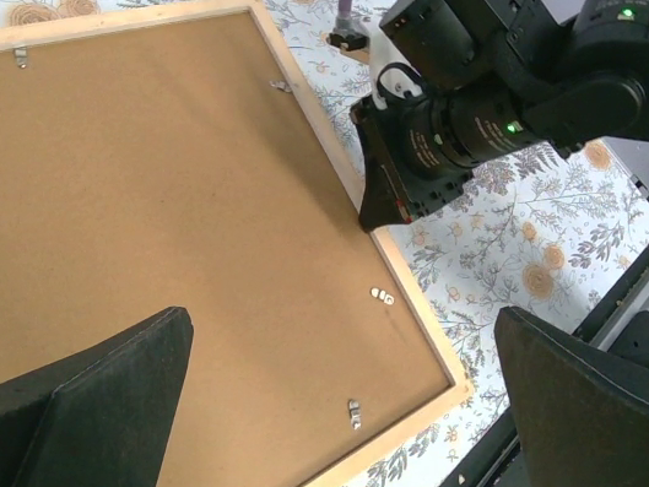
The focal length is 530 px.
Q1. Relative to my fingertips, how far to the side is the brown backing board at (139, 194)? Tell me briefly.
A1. Best guess: 0.172 m left.

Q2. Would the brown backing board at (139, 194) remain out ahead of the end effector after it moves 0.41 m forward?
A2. no

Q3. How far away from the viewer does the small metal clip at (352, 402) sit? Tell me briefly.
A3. The small metal clip at (352, 402) sits about 0.428 m away.

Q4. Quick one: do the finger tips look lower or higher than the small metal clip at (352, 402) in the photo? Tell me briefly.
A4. In the photo, the finger tips appear higher than the small metal clip at (352, 402).

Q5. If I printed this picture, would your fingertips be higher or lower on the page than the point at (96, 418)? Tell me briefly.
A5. The fingertips are higher in the picture.

